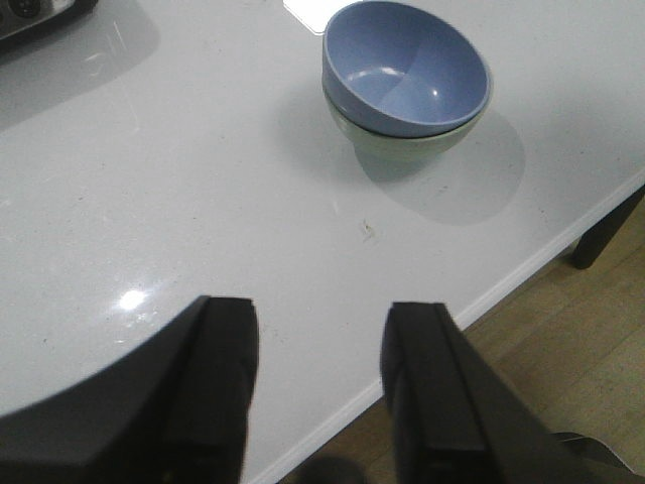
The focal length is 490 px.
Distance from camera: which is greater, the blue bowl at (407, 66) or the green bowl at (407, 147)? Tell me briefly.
That's the blue bowl.

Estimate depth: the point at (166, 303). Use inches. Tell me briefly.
Approximately 14.2 in.

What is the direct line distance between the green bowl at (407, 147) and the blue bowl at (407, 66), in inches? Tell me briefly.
Best guess: 4.5 in.

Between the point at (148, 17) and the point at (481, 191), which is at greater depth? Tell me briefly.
The point at (148, 17), I'd say.

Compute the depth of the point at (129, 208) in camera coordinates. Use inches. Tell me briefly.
It's about 16.0 in away.

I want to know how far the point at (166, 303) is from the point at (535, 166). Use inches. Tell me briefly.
It comes to 12.3 in.

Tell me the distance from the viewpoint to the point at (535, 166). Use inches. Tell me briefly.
Around 16.2 in.

